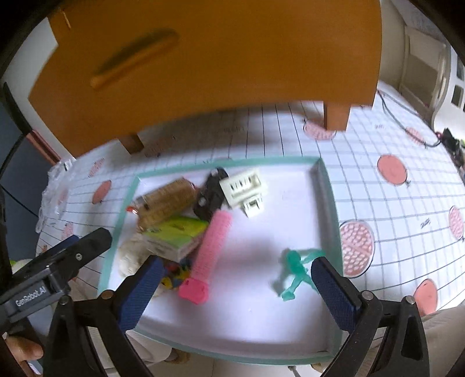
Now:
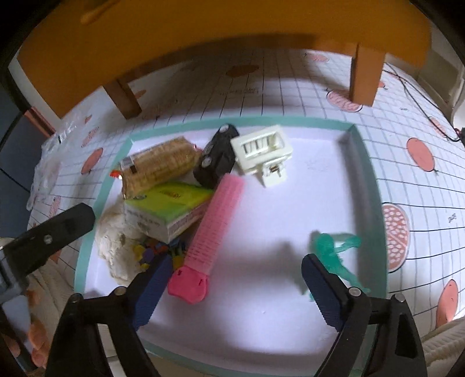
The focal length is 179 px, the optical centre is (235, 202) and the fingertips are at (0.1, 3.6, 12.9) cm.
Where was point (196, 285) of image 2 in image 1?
[200, 291]
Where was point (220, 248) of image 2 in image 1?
[216, 264]
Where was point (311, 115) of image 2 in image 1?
[288, 149]
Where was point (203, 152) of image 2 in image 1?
[199, 191]
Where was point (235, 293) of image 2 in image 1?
[228, 296]
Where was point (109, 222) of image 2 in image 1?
[128, 248]
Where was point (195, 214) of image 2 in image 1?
[196, 241]
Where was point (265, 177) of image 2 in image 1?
[247, 210]
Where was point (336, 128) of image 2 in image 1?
[306, 162]
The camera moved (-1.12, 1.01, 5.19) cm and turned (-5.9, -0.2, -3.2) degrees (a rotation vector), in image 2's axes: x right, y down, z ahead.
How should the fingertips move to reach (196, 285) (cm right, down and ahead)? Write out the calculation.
Same point in image 1: (200, 291)
Lens distortion: too large to triangulate
Depth by eye: about 10.9 cm
Right of the camera: about -2.6 cm
Down from the camera: about 5.6 cm
From the fingertips = (right, down, depth) - fingertips = (-2.6, 5.6, 10.9) - (0.1, 3.6, 12.9) = (-2.7, 2.0, -2.0) cm
Between the fingers? maybe
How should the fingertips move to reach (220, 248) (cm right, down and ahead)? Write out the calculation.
Same point in image 1: (216, 264)
Lens distortion: small
Without the rotation = (216, 264) rotated by (5.9, 0.2, 3.2) degrees = (214, 243)
Shift in x = 214 - 220 = -6 px, too small to triangulate
Depth by eye: about 14.5 cm
Right of the camera = (x - centre x) * depth / focal length = (220 - 235) * 14.5 / 179 = -1.2 cm
Down from the camera = (y - centre y) * depth / focal length = (248 - 202) * 14.5 / 179 = 3.7 cm
From the fingertips = (right, down, depth) - fingertips = (-1.2, 3.7, 14.5) - (0.1, 3.6, 12.9) = (-1.3, 0.1, 1.6) cm
Between the fingers? maybe
